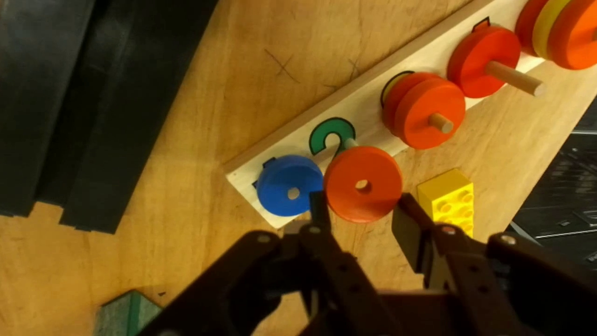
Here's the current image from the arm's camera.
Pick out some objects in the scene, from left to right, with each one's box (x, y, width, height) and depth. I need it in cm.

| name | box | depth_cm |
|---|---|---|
| green block | [93, 290, 68, 46] | 21.1 |
| wooden peg board | [224, 0, 319, 228] | 18.1 |
| blue wooden disc | [257, 155, 66, 62] | 18.5 |
| yellow toy brick | [417, 169, 57, 69] | 23.2 |
| yellow wooden disc | [533, 0, 39, 59] | 16.4 |

